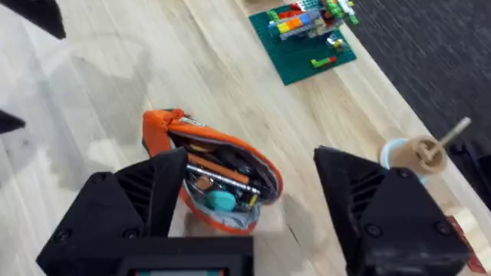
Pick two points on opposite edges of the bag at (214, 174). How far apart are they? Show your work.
Actual size ≈ 20.5 cm
Edge pixels: (143, 123), (260, 206)
Size in the image = √((260 − 143)² + (206 − 123)²) = 143 px
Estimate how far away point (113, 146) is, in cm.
44.5
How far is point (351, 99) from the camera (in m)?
0.52
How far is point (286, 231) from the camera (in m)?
0.43
